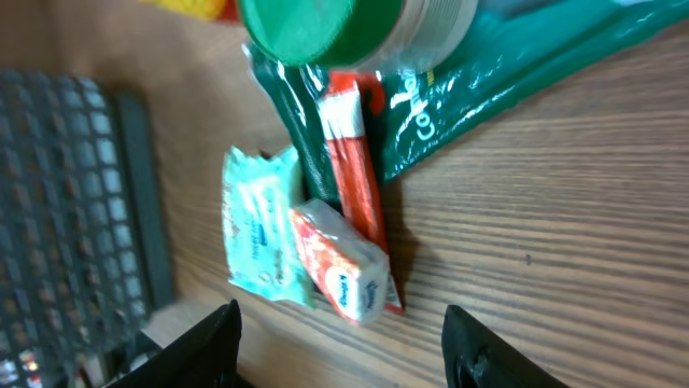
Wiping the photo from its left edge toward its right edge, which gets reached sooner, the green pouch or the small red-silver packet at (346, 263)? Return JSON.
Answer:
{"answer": "the small red-silver packet"}
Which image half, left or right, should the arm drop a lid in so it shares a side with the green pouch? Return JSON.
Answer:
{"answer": "right"}
